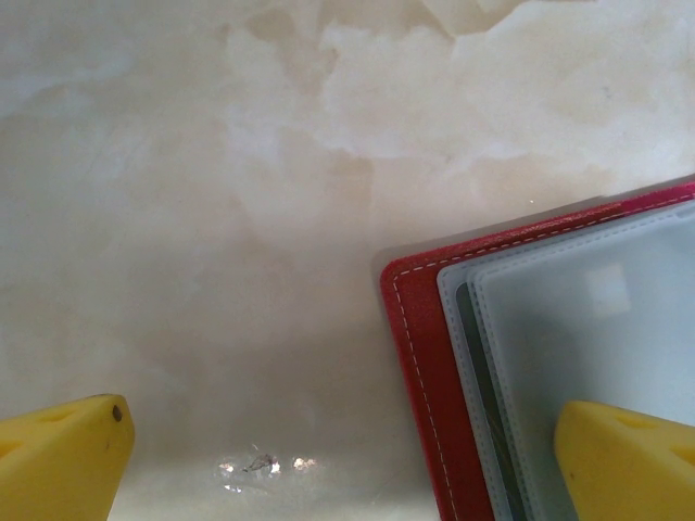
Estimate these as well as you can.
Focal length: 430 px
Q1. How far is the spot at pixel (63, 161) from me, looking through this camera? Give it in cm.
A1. 9.7 centimetres

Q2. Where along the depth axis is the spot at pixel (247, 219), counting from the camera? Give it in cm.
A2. 9.9 centimetres

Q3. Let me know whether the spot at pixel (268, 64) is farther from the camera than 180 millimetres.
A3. No

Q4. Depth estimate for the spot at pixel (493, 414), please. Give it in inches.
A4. 3.9 inches

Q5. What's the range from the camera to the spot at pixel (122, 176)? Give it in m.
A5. 0.098 metres

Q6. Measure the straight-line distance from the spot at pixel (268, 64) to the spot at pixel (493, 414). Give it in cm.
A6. 9.6 centimetres

